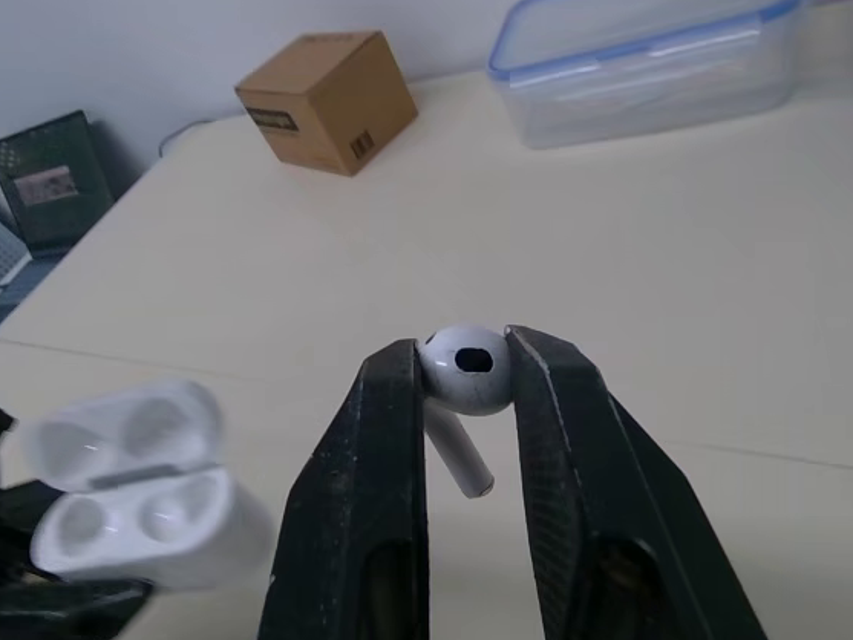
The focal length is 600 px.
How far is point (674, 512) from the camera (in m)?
0.061
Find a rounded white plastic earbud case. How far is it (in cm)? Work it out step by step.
Position in the image: (155, 513)
Edge pixels: (143, 387), (153, 581)
Size in the image = √((153 - 143)² + (581 - 387)²) = 194 px
Physical size ≈ 4.2 cm
Distance from the camera = focal length × physical size / size in the image = 600 × 4.2 / 194 = 13.0 cm
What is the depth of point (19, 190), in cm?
109.0
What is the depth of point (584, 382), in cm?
7.5
